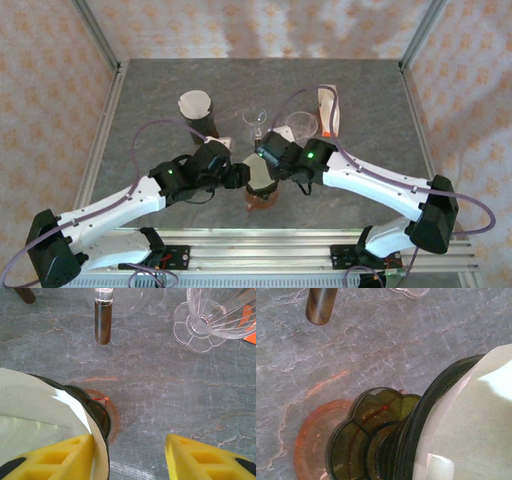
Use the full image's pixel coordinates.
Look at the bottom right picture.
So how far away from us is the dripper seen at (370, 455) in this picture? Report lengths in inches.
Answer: 6.0 in
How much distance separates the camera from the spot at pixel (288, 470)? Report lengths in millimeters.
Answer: 209 mm
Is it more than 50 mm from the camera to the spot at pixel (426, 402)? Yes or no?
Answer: yes
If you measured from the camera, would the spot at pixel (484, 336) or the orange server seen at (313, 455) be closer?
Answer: the orange server seen at (313, 455)
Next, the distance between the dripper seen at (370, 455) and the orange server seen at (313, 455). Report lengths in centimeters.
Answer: 9.3 cm
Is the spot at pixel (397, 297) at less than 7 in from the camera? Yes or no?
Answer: no
